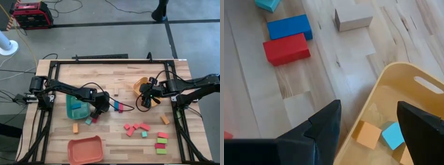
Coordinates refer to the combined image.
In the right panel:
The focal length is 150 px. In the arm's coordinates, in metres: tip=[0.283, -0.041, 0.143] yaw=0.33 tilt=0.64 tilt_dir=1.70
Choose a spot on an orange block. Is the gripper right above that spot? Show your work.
Orange block: pixel (368, 133)
Spot straight below the gripper: (349, 115)
Error right in the picture ≈ 0.025 m
Error up in the picture ≈ -0.026 m
Picture right, in the arm's axes = (cos(yaw), sin(yaw)) = (cos(0.33), sin(0.33)) = (0.946, 0.324)
Picture up, in the arm's axes = (-sin(yaw), cos(yaw)) = (-0.324, 0.946)
Move = error right × picture right + error up × picture up = 0.025 × (0.946, 0.324) + (-0.026) × (-0.324, 0.946) = (0.032, -0.016) m
Target = tip + move = (0.283, -0.041) + (0.032, -0.016) = (0.315, -0.057) m
Length of the move = √(0.032² + (-0.016)²) = 0.036 m
Lined up (within 0.02 m)? 0.036 ≥ 0.02, so no
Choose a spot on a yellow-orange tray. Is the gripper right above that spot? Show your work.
Yellow-orange tray: pixel (439, 95)
Spot straight below the gripper: (349, 115)
Error right in the picture ≈ 0.127 m
Error up in the picture ≈ 0.026 m
Picture right, in the arm's axes = (cos(yaw), sin(yaw)) = (cos(0.33), sin(0.33)) = (0.946, 0.324)
Picture up, in the arm's axes = (-sin(yaw), cos(yaw)) = (-0.324, 0.946)
Move = error right × picture right + error up × picture up = 0.127 × (0.946, 0.324) + 0.026 × (-0.324, 0.946) = (0.112, 0.066) m
Target = tip + move = (0.283, -0.041) + (0.112, 0.066) = (0.395, 0.025) m
Length of the move = √(0.112² + 0.066²) = 0.130 m
Lined up (within 0.02 m)? 0.130 ≥ 0.02, so no
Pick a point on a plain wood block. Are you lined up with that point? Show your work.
Plain wood block: pixel (352, 17)
Spot straight below the gripper: (349, 115)
Error right in the picture ≈ 0.000 m
Error up in the picture ≈ 0.157 m
Picture right, in the arm's axes = (cos(yaw), sin(yaw)) = (cos(0.33), sin(0.33)) = (0.946, 0.324)
Picture up, in the arm's axes = (-sin(yaw), cos(yaw)) = (-0.324, 0.946)
Move = error right × picture right + error up × picture up = 0.000 × (0.946, 0.324) + 0.157 × (-0.324, 0.946) = (-0.051, 0.149) m
Target = tip + move = (0.283, -0.041) + (-0.051, 0.149) = (0.232, 0.108) m
Length of the move = √((-0.051)² + 0.149²) = 0.157 m
Lined up (within 0.02 m)? 0.157 ≥ 0.02, so no
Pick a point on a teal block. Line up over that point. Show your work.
Teal block: pixel (394, 134)
Spot straight below the gripper: (349, 115)
Error right in the picture ≈ 0.063 m
Error up in the picture ≈ -0.028 m
Picture right, in the arm's axes = (cos(yaw), sin(yaw)) = (cos(0.33), sin(0.33)) = (0.946, 0.324)
Picture up, in the arm's axes = (-sin(yaw), cos(yaw)) = (-0.324, 0.946)
Move = error right × picture right + error up × picture up = 0.063 × (0.946, 0.324) + (-0.028) × (-0.324, 0.946) = (0.069, -0.006) m
Target = tip + move = (0.283, -0.041) + (0.069, -0.006) = (0.352, -0.047) m
Length of the move = √(0.069² + (-0.006)²) = 0.069 m
Lined up to begin with (within 0.02 m)? 0.069 ≥ 0.02, so no
